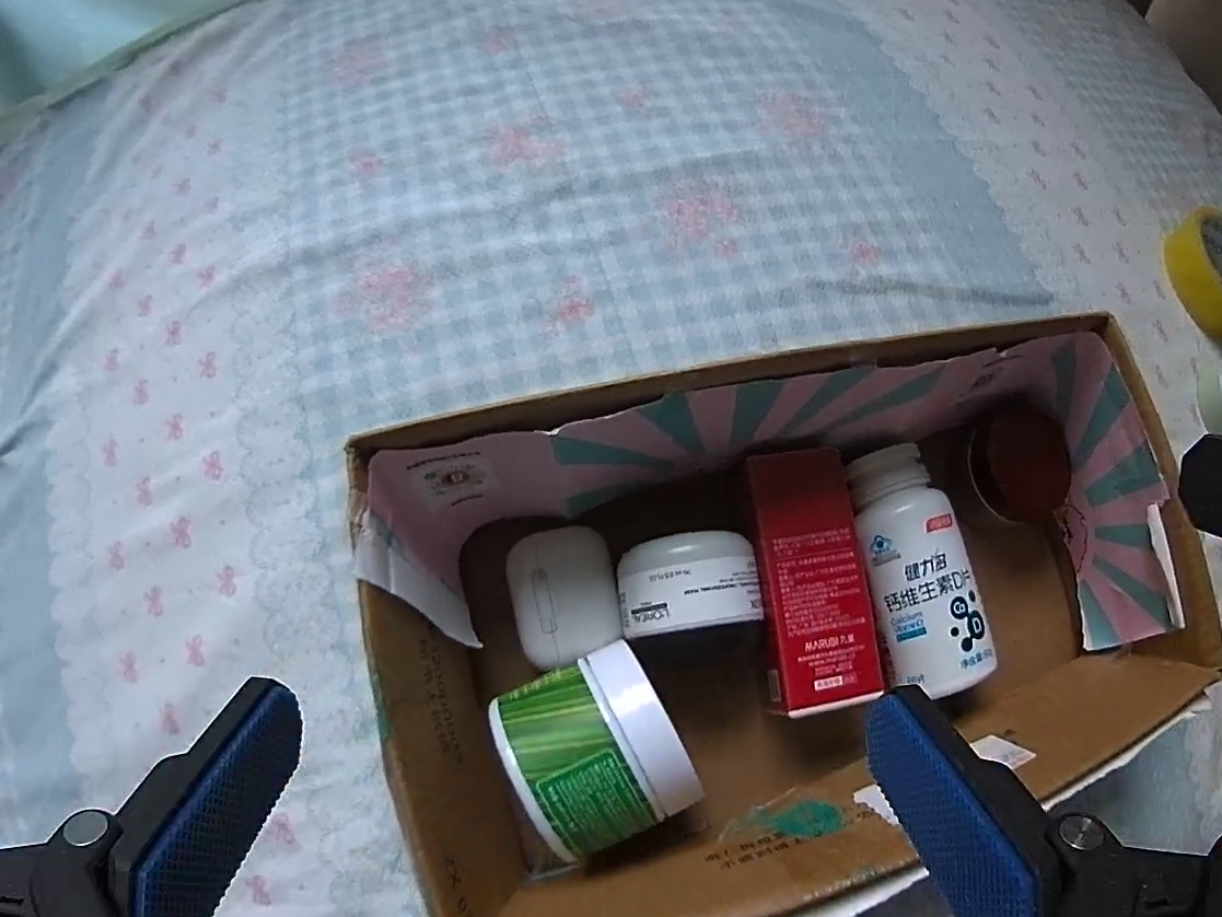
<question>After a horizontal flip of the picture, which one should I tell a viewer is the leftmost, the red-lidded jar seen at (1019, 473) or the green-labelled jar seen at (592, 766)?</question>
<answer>The red-lidded jar</answer>
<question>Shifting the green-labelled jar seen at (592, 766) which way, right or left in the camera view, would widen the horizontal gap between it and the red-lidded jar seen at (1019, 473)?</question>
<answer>Left</answer>
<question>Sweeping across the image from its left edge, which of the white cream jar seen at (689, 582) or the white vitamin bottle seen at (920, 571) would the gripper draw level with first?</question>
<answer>The white cream jar</answer>
